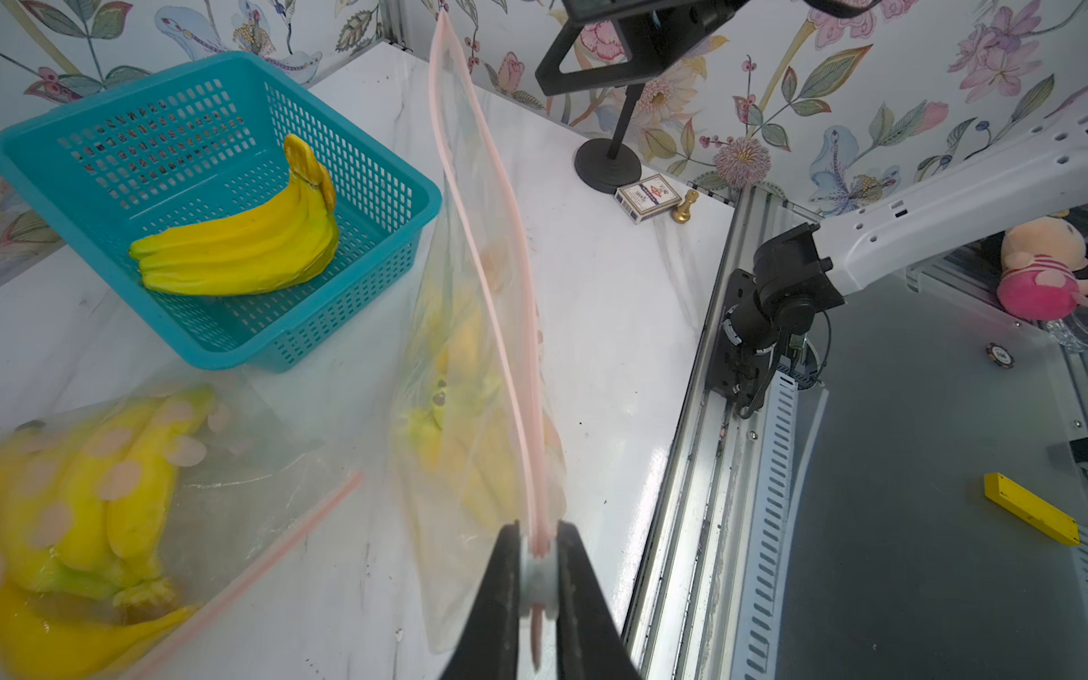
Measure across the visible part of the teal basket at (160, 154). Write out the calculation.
Real span ≈ 33.8 cm
Opposite edges: (123, 85), (352, 315)
Span in pixels = √((352 − 123)² + (315 − 85)²) = 325 px
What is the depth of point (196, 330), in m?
0.32
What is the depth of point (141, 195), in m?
0.45
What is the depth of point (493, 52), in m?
0.72
